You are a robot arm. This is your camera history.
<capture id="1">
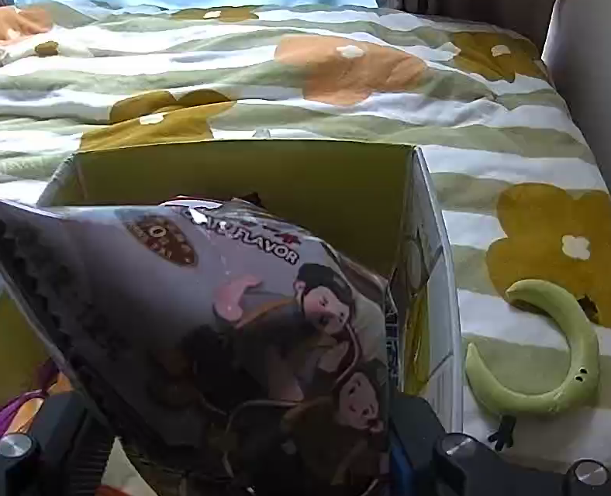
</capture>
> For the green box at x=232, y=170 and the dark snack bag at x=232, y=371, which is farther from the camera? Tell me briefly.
Farther: the green box
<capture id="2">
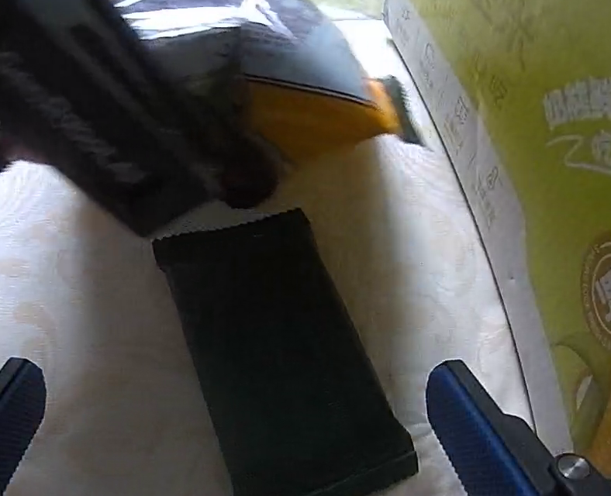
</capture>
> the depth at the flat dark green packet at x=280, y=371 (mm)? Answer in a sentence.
The flat dark green packet at x=280, y=371 sits about 134 millimeters away.
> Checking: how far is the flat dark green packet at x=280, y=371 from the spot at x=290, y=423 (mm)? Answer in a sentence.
That's roughly 16 millimeters.
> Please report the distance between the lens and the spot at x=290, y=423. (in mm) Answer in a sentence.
It's 126 millimeters away.
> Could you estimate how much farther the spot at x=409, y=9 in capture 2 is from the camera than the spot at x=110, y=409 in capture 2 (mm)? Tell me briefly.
71 millimeters.
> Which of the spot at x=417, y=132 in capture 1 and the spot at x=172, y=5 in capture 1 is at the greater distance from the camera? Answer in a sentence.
The spot at x=172, y=5 in capture 1 is further.
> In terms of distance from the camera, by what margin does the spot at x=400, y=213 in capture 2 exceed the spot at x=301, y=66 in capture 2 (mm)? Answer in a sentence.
It's 68 millimeters deeper.
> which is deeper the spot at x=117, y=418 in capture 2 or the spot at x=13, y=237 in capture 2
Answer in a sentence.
That would be the spot at x=13, y=237 in capture 2.
